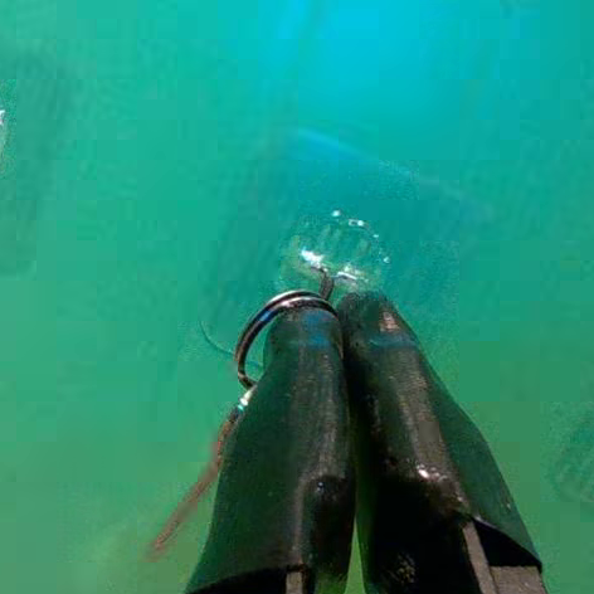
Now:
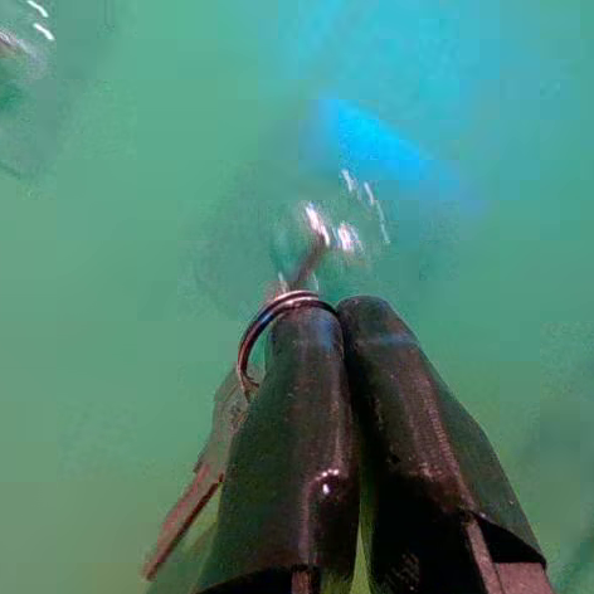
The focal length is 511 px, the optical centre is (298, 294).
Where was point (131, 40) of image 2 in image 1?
[88, 114]
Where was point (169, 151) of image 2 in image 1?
[146, 217]
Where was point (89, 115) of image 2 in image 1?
[60, 196]
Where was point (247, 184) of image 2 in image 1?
[231, 235]
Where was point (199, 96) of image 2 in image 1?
[166, 156]
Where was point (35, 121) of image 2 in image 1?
[7, 212]
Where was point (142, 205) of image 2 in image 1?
[130, 277]
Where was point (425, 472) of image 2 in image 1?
on the gripper
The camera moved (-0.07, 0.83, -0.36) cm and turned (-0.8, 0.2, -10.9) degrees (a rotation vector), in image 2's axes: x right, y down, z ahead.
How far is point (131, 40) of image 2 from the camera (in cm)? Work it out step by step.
Match in image 1: (88, 114)
Lens distortion: small
With the camera's turn undone = (88, 114) rotated by (0.8, -0.2, 10.9) degrees = (124, 69)
Shift in y = 69 − 40 = 29 px
Pixels from centre = 69 − 294 = -225 px
Depth = (focal length × move down − pixels from centre × move ahead) ÷ shift = (511 × 0.83 − (-225) × (-0.36)) ÷ 29 = (424.13 − 81) ÷ 29 = 343.13 ÷ 29 = 11.8 cm
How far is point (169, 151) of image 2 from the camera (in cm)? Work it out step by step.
Match in image 1: (146, 217)
Lens distortion: small
With the camera's turn undone = (146, 217) rotated by (0.8, -0.2, 10.9) degrees = (162, 182)
Shift in y = 182 − 151 = 31 px
Pixels from centre = 182 − 294 = -112 px
Depth = (focal length × move down − pixels from centre × move ahead) ÷ shift = (511 × 0.83 − (-112) × (-0.36)) ÷ 31 = (424.13 − 40.32) ÷ 31 = 383.81 ÷ 31 = 12.4 cm
